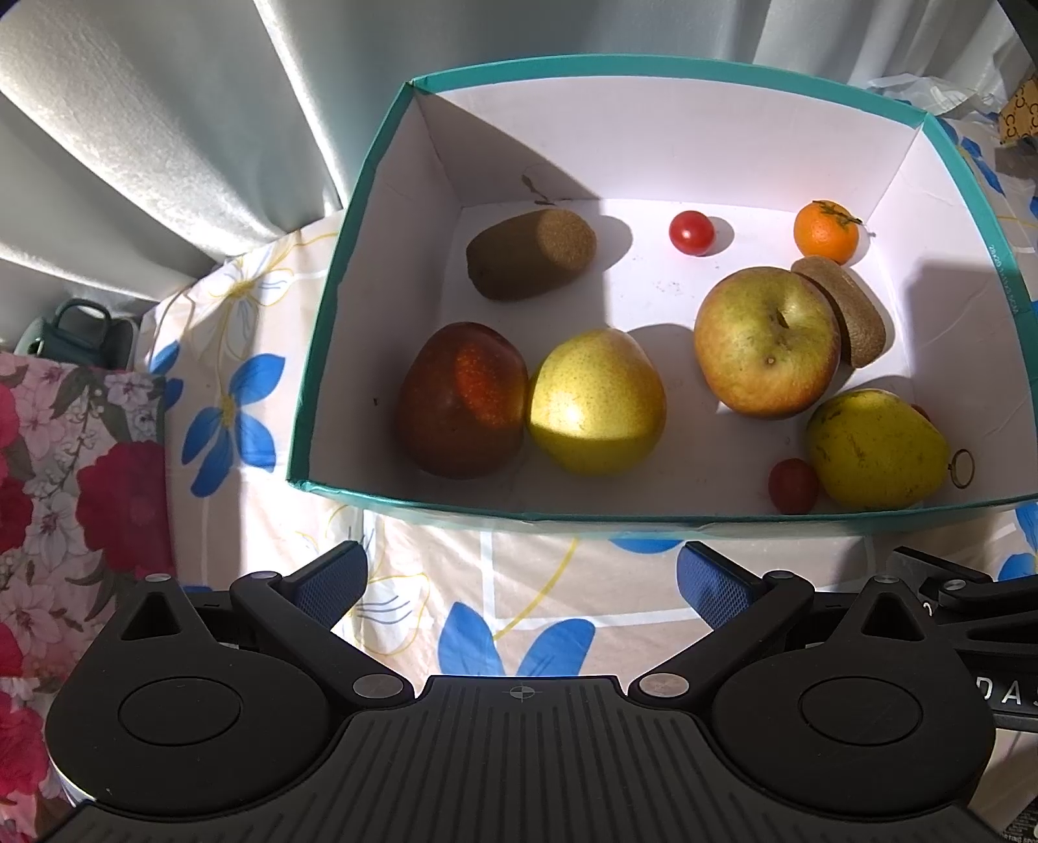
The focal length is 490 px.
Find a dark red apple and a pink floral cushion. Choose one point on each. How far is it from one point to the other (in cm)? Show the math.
Dark red apple: pixel (462, 393), depth ≈ 18.9 cm
Pink floral cushion: pixel (102, 493), depth ≈ 22.9 cm
Offset across the image ≈ 25.7 cm
Depth offset = 22.9 - 18.9 = 4.0 cm
Distance = √(offset across the image² + depth offset²) = √(25.7² + 4.0²) = 26.0 cm
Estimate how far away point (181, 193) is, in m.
0.233
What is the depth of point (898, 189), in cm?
19.6
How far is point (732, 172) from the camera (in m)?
0.236
